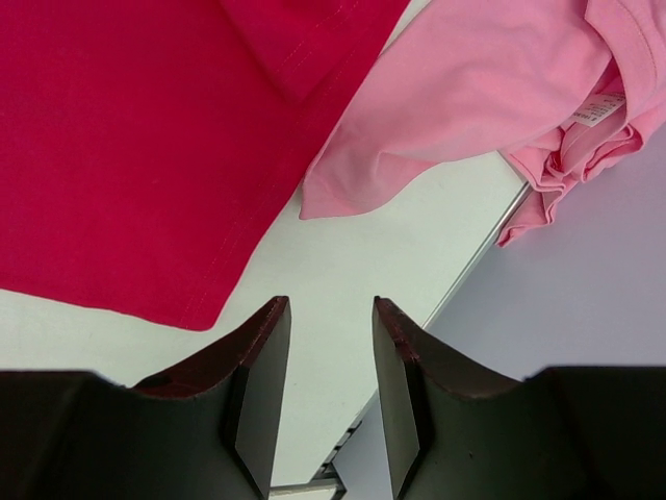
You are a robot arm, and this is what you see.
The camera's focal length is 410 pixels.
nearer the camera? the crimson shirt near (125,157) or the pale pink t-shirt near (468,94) crimson shirt
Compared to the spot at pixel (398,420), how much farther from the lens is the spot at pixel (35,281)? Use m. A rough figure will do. 0.13
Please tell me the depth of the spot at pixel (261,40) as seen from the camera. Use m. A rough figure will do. 0.20
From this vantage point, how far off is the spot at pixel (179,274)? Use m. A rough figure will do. 0.25
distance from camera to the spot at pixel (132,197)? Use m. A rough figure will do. 0.22
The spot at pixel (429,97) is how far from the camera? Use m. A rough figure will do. 0.25
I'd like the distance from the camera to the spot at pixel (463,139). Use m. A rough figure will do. 0.25
